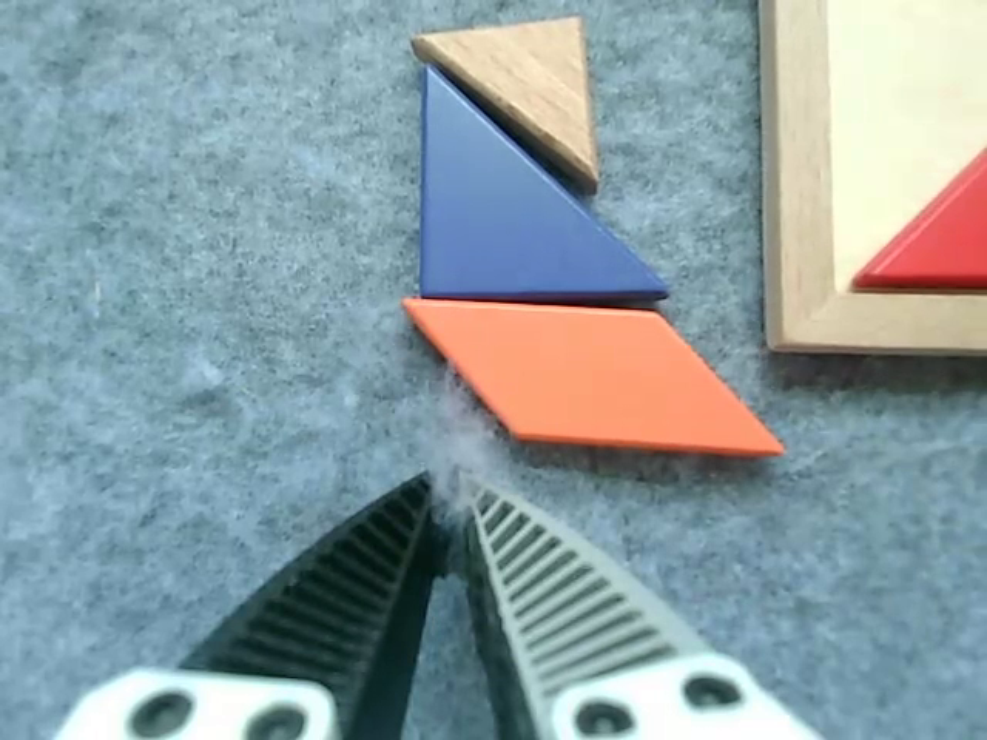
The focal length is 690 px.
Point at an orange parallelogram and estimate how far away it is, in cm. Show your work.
Position in the image: (594, 380)
Edge pixels: (588, 444), (597, 309)
Size in the image = √((597 - 588)² + (444 - 309)²) = 135 px
Physical size ≈ 2.5 cm
Distance = focal length × physical size / size in the image = 690 × 2.5 / 135 = 12.8 cm
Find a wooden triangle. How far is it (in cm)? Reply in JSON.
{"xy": [526, 79], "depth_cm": 13.3}
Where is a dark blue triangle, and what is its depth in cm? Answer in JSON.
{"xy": [503, 222], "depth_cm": 13.0}
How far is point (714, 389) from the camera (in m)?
0.12
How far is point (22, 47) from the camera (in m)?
0.15
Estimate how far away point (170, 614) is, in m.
0.13
